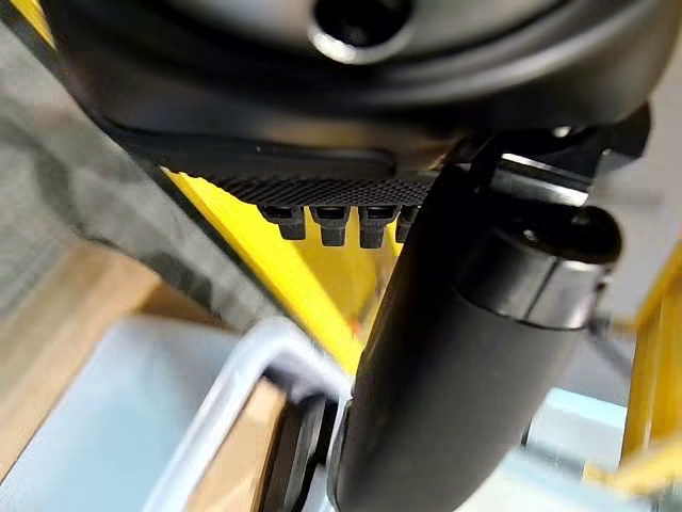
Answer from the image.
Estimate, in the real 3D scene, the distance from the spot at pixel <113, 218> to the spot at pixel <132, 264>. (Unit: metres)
That's roughly 0.184 m.

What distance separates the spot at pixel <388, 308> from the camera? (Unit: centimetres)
6.8 cm, roughly.

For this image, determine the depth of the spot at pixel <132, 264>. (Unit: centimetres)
That's 51.0 cm.

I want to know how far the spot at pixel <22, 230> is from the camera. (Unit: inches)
It's roughly 20.0 in from the lens.

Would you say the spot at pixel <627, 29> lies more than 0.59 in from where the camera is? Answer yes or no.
Yes

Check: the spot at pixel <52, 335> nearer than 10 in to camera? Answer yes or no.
No

